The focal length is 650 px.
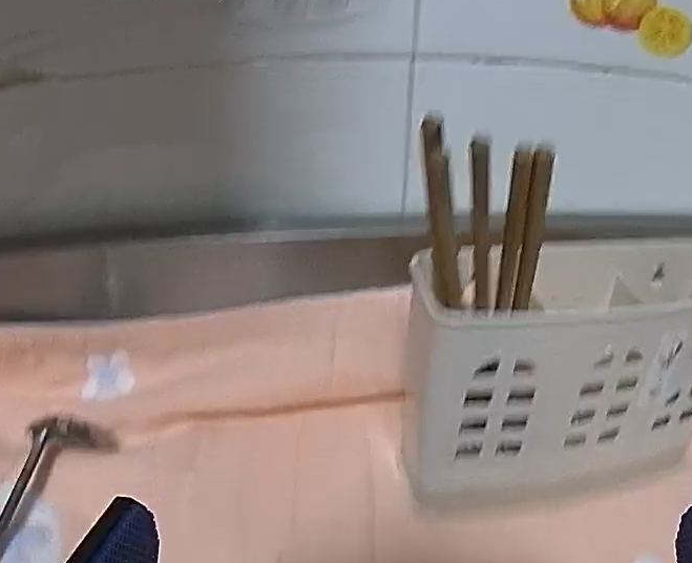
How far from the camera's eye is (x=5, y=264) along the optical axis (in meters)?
0.399

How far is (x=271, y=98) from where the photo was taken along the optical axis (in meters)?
0.390

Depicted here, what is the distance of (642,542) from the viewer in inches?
12.92

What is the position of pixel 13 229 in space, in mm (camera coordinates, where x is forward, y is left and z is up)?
(414, 236, 39)

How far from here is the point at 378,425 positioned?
0.419m

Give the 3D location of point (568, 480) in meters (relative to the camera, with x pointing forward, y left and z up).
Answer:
(0.352, -0.130, -0.117)

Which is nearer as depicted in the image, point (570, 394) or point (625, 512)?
point (570, 394)

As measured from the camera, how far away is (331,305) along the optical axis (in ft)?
1.392

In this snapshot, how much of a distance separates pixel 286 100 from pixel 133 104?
9.7 centimetres

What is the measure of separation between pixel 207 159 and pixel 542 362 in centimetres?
24.4

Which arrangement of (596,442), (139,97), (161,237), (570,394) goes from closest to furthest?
1. (570,394)
2. (596,442)
3. (139,97)
4. (161,237)

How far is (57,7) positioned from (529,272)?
31.5cm

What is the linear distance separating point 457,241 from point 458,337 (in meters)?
0.055

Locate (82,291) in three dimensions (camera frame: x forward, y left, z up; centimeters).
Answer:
(41.5, 18.0, -0.5)

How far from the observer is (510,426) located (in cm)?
32.1

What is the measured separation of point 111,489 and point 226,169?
0.212 metres

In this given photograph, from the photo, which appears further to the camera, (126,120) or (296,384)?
(296,384)

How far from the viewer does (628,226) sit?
439 millimetres

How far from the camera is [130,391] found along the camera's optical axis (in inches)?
16.67

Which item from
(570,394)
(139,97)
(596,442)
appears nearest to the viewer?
(570,394)

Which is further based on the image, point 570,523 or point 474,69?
point 474,69

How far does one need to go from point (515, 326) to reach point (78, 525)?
0.876 feet

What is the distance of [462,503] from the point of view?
35.1cm
